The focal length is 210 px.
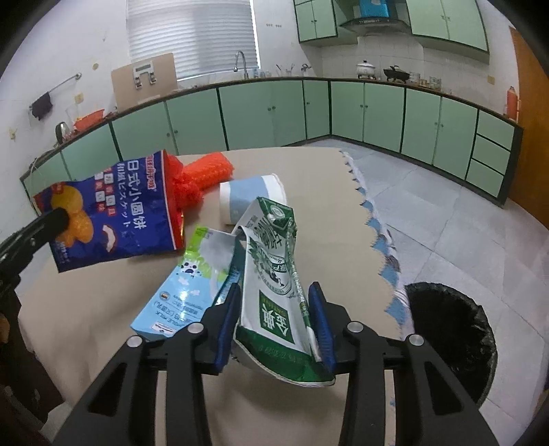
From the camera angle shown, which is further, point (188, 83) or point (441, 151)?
point (188, 83)

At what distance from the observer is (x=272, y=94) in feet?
5.444

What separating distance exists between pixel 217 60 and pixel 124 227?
2418 mm

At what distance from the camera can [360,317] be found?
0.142 m

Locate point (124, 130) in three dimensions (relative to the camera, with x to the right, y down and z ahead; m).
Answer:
(-1.096, -0.752, 1.104)

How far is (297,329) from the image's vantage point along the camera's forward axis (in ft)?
0.318

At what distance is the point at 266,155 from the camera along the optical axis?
0.448m

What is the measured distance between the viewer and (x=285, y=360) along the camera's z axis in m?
0.082

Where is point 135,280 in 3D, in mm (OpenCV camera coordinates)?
(-155, 52, 194)

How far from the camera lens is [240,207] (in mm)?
226

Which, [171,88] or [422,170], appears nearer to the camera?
[171,88]

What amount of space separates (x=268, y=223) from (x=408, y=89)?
2155mm

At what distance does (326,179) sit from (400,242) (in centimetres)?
80.9

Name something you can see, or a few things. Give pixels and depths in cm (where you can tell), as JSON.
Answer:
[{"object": "light blue milk carton", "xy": [185, 292], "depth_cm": 15.2}, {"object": "orange net", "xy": [206, 172]}, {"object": "black liner", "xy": [450, 329]}]

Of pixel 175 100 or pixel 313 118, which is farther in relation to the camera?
pixel 313 118

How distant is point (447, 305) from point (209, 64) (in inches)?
100.76

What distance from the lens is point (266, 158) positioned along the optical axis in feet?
1.414

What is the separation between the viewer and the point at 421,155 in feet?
5.131
